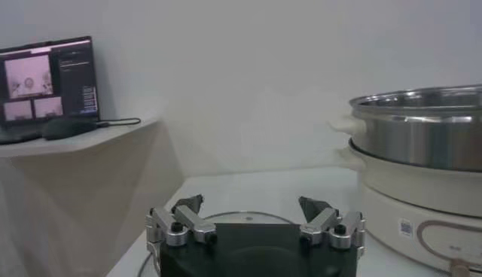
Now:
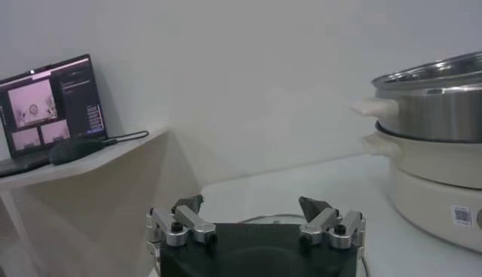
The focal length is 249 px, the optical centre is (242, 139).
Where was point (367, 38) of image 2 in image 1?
[356, 58]
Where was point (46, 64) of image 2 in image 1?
[46, 40]
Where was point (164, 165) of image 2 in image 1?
[152, 153]
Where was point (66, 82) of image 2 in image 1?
[65, 60]
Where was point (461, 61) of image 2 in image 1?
[427, 93]
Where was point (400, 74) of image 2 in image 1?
[376, 97]
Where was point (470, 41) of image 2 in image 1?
[446, 75]
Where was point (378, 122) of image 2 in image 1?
[351, 139]
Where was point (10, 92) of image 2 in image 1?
[7, 62]
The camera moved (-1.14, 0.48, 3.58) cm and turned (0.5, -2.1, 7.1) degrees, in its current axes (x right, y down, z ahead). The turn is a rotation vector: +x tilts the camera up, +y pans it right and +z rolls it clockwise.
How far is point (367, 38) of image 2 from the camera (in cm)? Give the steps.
Match in image 1: (356, 58)
Lens distortion: small
With the camera's turn undone = (356, 58) rotated by (-0.5, 2.1, -7.1) degrees = (356, 45)
Shift in x = 356 − 367 = -11 px
Pixels from centre = 356 − 242 = 114 px
Depth = (focal length × move right − pixels from centre × move ahead) / shift = (249 × (-1.14) − 114 × 3.58) / (-11) = (-283.86 − 408.12) / (-11) = -691.98 / (-11) = 62.9 cm
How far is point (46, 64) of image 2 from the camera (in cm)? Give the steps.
Match in image 1: (46, 40)
Lens distortion: small
With the camera's turn undone = (46, 40) rotated by (-0.5, 2.1, -7.1) degrees = (51, 69)
Shift in x = 51 − 46 = 5 px, too small to triangulate
Estimated depth ≈ 76.0 cm
